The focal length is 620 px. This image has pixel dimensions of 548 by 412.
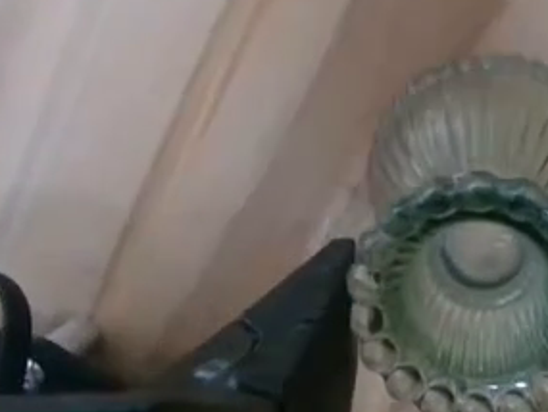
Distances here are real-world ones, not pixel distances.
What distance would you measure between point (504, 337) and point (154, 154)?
0.453 ft

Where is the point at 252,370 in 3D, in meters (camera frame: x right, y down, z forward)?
(-0.002, 0.017, 0.066)

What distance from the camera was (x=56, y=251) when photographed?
8.79 inches

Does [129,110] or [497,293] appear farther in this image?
[129,110]

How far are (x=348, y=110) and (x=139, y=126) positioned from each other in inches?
2.57

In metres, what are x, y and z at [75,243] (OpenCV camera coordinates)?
(-0.062, 0.012, 0.220)

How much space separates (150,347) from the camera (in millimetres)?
222

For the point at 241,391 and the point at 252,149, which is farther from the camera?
the point at 252,149

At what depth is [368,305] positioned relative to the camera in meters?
0.089

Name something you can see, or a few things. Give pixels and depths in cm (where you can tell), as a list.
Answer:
- light wooden table (79, 31): 19.8 cm
- clear candle stick holder (487, 245)

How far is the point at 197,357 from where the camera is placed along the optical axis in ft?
0.228

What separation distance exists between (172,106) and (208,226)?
1.49 inches

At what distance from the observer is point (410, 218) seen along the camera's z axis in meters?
0.085

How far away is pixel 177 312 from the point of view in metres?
0.214

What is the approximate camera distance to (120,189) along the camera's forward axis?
0.209m

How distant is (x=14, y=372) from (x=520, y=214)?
16.7 cm

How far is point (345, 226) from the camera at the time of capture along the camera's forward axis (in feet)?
0.610

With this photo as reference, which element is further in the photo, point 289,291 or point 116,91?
point 116,91
